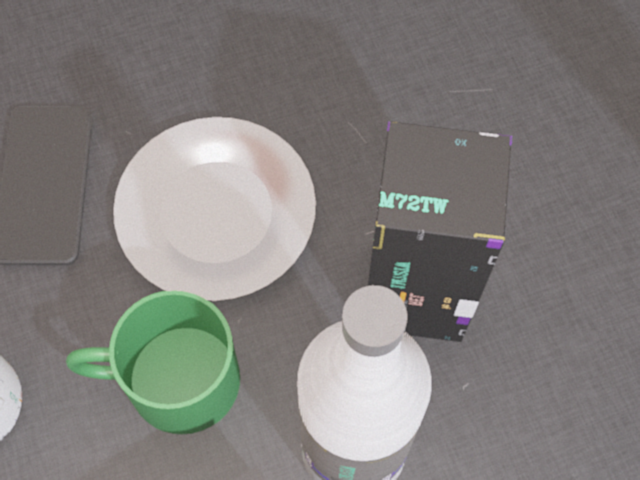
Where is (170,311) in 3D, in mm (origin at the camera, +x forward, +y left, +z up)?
(754, 109, -52)

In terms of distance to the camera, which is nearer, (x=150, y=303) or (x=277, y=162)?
(x=150, y=303)

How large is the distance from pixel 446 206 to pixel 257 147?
0.265 meters

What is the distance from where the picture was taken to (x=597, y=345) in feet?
2.598

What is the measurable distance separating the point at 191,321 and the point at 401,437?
9.79 inches

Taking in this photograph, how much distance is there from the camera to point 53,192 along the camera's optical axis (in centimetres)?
83.2

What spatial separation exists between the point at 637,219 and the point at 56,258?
462mm

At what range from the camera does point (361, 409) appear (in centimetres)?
55.1

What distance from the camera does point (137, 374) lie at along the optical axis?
77.8 centimetres

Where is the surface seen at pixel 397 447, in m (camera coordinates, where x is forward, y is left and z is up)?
(0.601, -0.045, -0.120)

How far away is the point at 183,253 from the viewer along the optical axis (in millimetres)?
816

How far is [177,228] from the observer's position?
32.46 inches

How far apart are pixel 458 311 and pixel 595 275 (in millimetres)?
147

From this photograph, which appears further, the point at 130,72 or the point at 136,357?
the point at 130,72

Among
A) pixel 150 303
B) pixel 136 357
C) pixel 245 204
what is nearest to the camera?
pixel 150 303

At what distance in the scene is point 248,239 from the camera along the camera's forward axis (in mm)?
821

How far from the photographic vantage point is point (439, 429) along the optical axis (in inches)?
30.17

